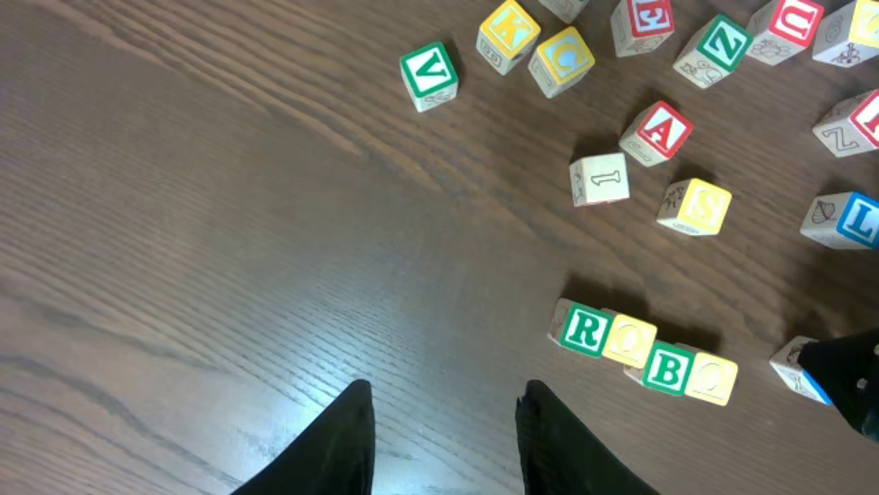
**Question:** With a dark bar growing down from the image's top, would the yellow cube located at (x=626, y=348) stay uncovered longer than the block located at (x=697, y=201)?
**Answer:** Yes.

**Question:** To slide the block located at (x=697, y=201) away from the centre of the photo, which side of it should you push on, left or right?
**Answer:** Left.

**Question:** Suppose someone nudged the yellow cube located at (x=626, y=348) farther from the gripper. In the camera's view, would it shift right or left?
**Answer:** Right.

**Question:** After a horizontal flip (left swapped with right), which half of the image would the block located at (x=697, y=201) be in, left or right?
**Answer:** Left.

